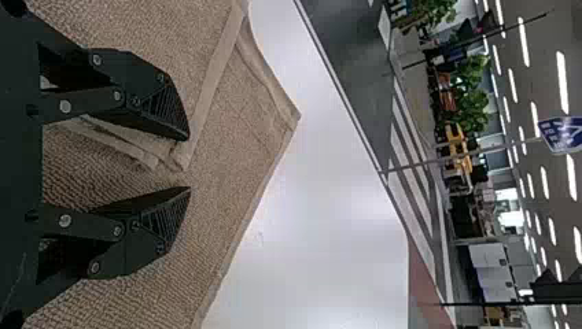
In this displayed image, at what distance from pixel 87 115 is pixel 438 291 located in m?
5.27

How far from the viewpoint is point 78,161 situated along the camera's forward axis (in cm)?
15.3

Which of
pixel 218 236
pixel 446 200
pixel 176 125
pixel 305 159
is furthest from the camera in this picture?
pixel 446 200

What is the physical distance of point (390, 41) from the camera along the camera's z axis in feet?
21.95

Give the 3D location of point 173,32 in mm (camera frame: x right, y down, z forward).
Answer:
(-88, -98, 221)

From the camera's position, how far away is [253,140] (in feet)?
0.91

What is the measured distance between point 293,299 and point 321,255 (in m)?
0.08

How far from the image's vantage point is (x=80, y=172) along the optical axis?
0.15m

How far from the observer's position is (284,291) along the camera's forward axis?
0.912 feet

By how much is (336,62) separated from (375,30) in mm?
3022

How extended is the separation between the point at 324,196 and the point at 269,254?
0.452 feet

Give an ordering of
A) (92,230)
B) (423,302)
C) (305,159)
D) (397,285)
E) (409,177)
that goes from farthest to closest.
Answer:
(409,177) → (423,302) → (397,285) → (305,159) → (92,230)

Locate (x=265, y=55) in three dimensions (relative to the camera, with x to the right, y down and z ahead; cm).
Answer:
(-3.0, -12.5, 34.4)

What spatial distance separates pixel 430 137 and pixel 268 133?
27.686ft

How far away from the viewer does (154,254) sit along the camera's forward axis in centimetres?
14.2

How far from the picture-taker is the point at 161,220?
0.15 meters

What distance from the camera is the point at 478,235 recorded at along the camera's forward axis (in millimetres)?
6920

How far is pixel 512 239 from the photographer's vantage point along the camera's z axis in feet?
26.45

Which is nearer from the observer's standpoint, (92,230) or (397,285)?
(92,230)

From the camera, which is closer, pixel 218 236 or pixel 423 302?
pixel 218 236

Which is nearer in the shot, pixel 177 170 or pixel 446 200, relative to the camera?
pixel 177 170

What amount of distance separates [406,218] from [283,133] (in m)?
3.99

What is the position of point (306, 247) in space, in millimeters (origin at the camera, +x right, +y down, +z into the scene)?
(17, 93, 326)
